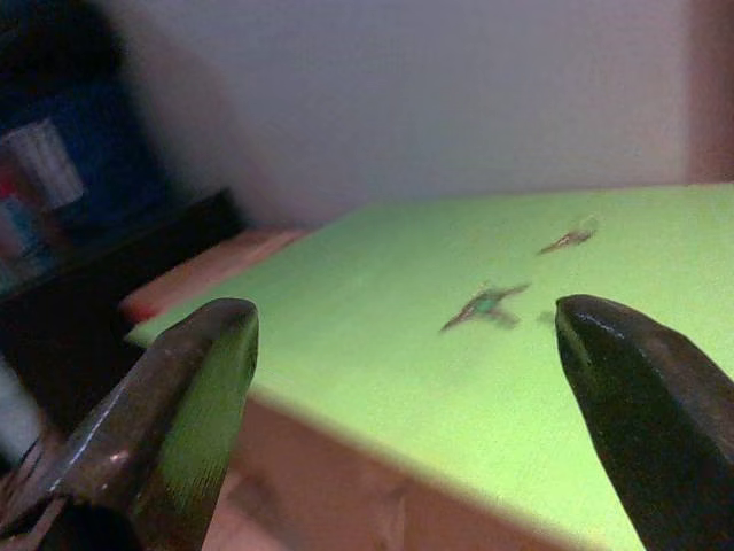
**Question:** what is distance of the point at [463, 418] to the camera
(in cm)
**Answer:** 28.0 cm.

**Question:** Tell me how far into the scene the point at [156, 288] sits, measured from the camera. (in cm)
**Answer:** I'd say 87.2 cm.

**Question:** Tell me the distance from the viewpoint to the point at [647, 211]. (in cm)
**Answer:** 48.1 cm, roughly.

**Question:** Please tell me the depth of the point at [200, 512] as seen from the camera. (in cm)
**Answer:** The point at [200, 512] sits about 7.2 cm away.

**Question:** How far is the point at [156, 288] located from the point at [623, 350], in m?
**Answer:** ~0.913 m

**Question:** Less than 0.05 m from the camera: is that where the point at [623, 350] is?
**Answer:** No

